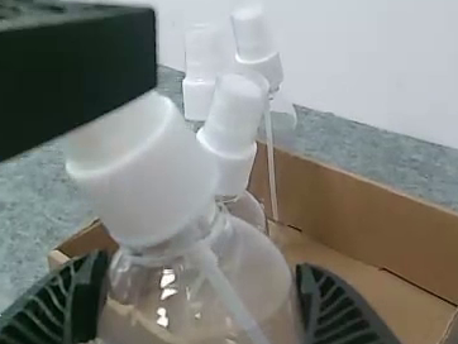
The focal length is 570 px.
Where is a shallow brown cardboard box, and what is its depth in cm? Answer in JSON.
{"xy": [416, 257], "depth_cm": 29.8}
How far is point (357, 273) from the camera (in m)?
0.317
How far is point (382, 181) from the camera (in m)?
0.406
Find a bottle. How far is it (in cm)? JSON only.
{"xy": [200, 326], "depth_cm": 10.5}
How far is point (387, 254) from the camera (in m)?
0.310
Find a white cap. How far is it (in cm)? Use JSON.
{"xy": [147, 177], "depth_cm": 9.3}
